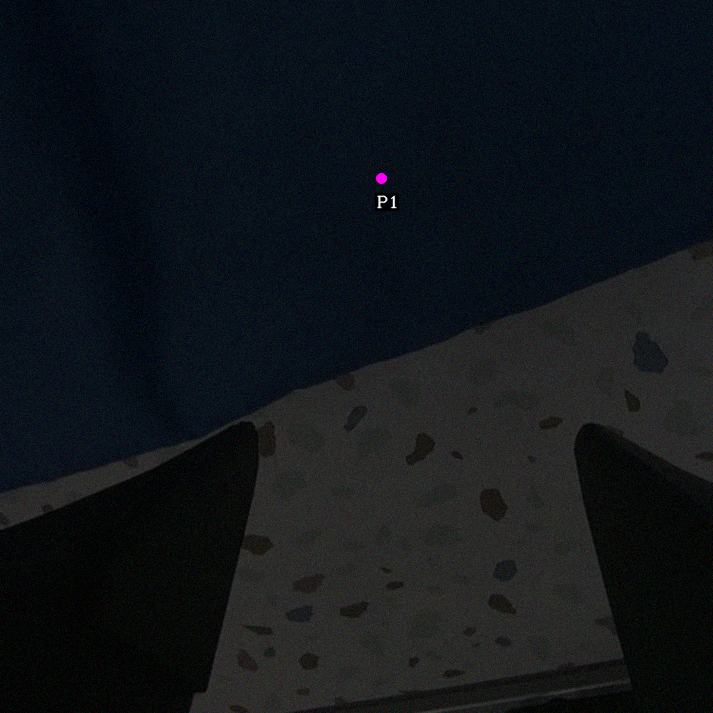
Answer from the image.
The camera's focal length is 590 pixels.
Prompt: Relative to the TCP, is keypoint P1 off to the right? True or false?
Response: False

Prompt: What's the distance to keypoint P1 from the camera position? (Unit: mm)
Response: 210 millimetres

